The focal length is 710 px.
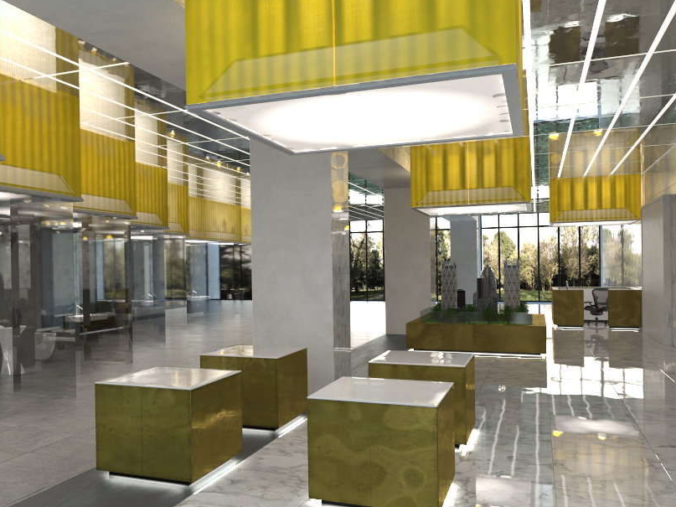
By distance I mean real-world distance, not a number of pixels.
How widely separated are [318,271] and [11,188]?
229 inches

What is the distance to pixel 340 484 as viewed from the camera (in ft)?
24.2

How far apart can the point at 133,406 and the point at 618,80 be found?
11227 mm

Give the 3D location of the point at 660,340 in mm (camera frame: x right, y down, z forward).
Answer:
(9813, 2765, 24968)

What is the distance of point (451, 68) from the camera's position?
21.6ft

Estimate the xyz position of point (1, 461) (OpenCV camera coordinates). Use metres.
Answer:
(-4.34, 2.72, 8.59)

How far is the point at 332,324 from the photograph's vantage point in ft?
44.9

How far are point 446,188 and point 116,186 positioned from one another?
919 cm

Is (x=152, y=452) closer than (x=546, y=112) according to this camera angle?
Yes

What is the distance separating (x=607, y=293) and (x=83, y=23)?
86.4ft

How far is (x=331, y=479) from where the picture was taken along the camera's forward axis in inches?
291

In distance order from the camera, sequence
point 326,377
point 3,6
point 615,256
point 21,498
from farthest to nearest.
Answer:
point 615,256 > point 326,377 > point 3,6 > point 21,498

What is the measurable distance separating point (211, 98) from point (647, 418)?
9.27 m

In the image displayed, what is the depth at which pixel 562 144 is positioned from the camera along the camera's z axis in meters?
22.3

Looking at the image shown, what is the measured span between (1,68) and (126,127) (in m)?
5.41

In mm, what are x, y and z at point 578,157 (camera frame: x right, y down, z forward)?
(7487, -3031, 25207)

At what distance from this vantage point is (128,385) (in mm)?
7996

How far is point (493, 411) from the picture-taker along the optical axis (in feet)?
42.4

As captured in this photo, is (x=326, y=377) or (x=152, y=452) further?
(x=326, y=377)

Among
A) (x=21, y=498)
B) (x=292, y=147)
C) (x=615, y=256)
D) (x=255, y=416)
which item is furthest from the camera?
(x=615, y=256)

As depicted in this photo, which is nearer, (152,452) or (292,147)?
(152,452)

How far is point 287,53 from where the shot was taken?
695cm

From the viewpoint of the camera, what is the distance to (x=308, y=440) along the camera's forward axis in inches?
294
